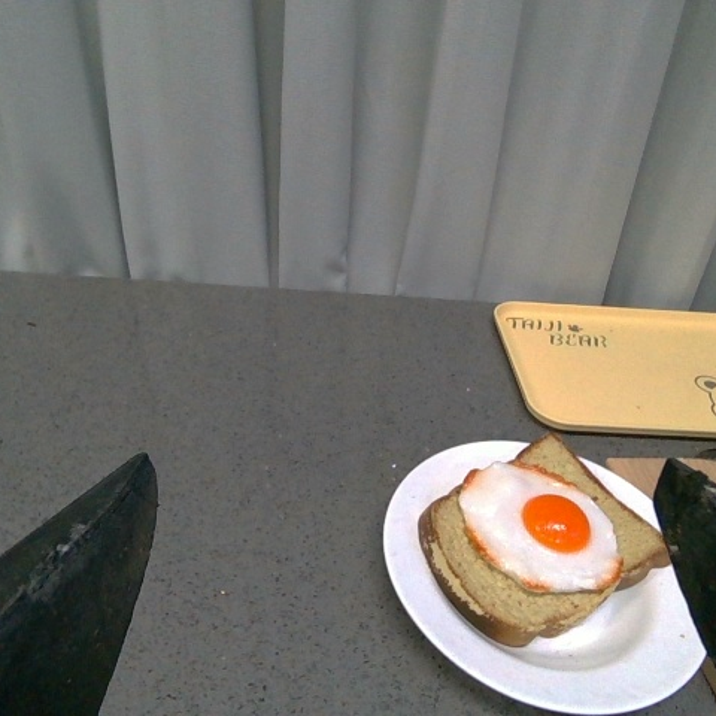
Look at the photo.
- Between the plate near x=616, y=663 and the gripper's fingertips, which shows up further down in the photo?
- the plate near x=616, y=663
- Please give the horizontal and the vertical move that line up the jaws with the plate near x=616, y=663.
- 143 mm right, 245 mm down
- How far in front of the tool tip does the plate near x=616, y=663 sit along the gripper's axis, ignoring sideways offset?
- 126 mm
